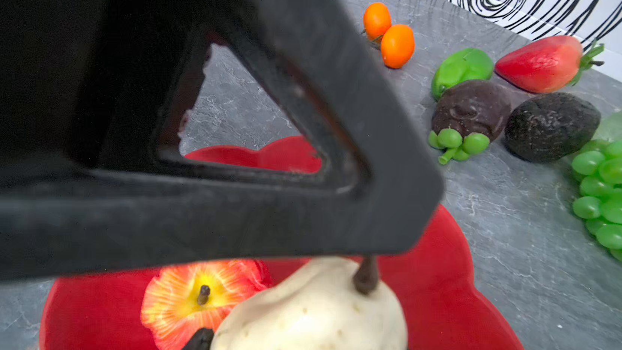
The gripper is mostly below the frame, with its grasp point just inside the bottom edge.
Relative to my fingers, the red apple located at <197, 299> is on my left.
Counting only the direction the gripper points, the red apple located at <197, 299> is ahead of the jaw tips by 1.1 inches.
